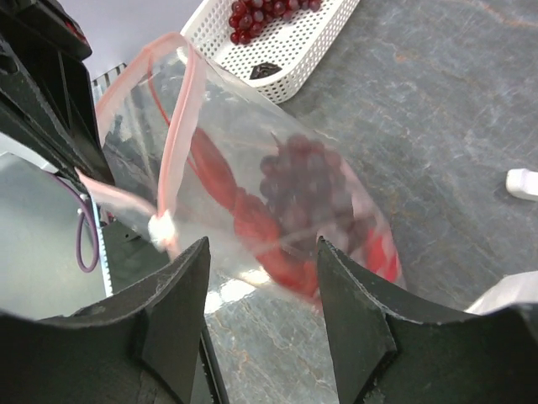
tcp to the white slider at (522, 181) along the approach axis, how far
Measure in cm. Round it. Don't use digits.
eighteen centimetres
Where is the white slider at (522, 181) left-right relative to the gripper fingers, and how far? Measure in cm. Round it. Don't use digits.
right: thirty centimetres
